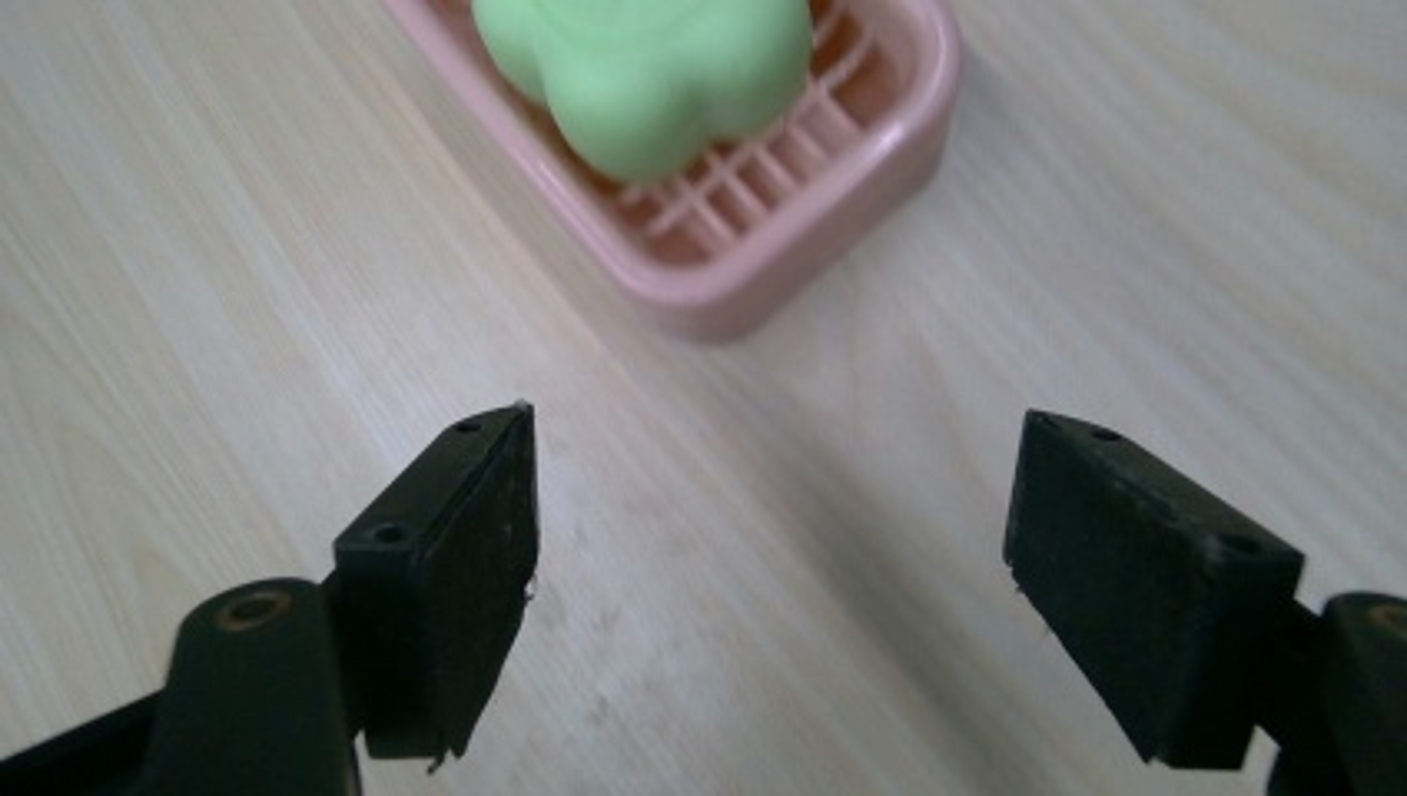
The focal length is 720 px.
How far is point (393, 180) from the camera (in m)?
0.189
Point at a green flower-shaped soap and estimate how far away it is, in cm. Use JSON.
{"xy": [662, 74], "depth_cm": 12.6}
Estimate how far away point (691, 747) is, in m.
0.164
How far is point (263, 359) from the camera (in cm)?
18.9
